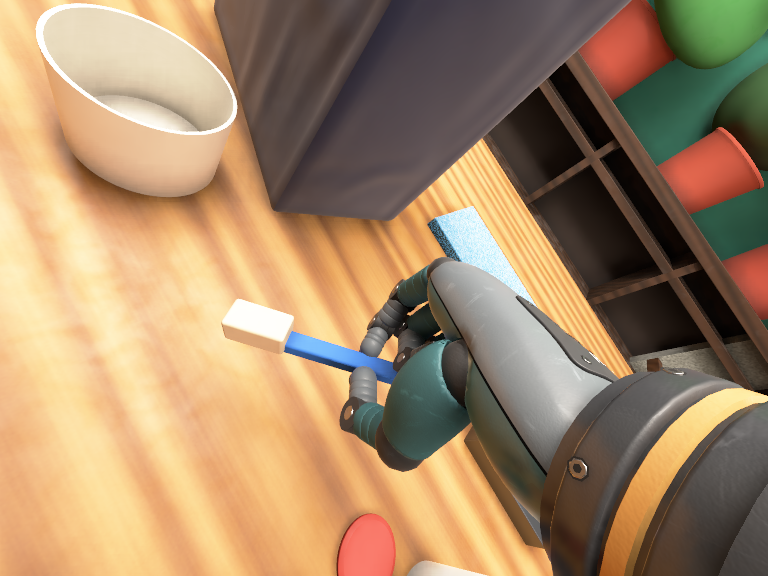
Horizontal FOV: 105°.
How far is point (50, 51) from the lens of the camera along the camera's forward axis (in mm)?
192

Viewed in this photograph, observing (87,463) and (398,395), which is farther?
(87,463)

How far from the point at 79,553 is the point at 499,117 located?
1.474ft

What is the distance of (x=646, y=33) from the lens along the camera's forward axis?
947 mm

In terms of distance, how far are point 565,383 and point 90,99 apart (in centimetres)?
28.5

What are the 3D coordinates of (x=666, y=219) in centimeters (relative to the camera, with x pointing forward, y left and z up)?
(115.6, -111.1, 26.9)

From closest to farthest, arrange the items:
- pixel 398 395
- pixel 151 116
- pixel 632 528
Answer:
pixel 632 528 < pixel 398 395 < pixel 151 116

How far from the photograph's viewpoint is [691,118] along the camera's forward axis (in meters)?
1.123

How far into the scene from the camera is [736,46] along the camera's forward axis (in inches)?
34.88

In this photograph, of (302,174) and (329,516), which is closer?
(329,516)

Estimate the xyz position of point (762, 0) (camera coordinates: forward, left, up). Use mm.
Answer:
(813, -1047, 795)

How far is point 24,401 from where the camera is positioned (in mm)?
167

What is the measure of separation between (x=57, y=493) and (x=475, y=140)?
1.399 feet

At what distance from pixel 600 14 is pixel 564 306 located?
25.18 inches

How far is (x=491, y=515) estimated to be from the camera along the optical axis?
33.4 cm

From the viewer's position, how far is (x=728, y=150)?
3.058 feet

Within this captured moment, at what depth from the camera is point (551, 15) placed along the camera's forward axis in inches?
8.46

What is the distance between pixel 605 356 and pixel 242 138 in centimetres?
93.1

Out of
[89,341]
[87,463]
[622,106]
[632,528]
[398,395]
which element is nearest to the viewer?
[632,528]

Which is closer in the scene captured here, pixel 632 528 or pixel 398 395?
pixel 632 528

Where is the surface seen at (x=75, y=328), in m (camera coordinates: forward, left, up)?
(0.192, 0.201, -0.026)

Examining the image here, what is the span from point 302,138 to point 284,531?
0.314m

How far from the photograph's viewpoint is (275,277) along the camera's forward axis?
0.293 meters
